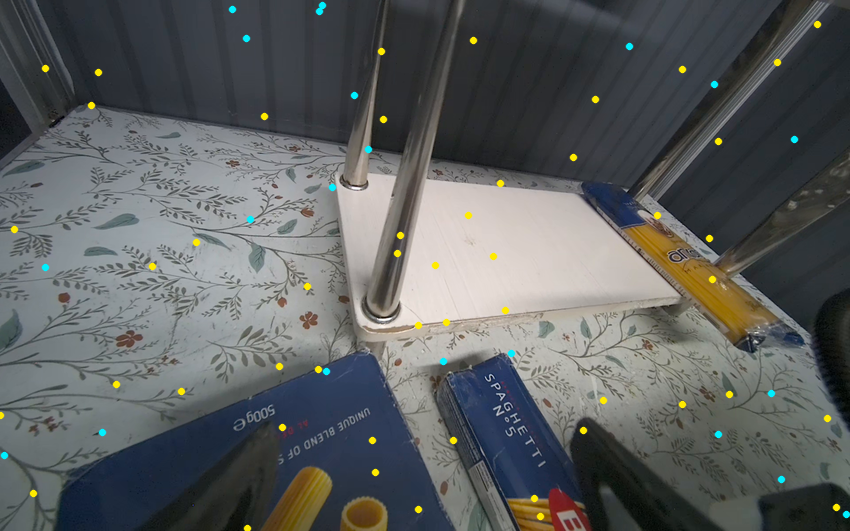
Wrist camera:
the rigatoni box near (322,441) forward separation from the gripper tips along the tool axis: 3.9cm
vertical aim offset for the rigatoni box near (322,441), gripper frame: 5.8cm down
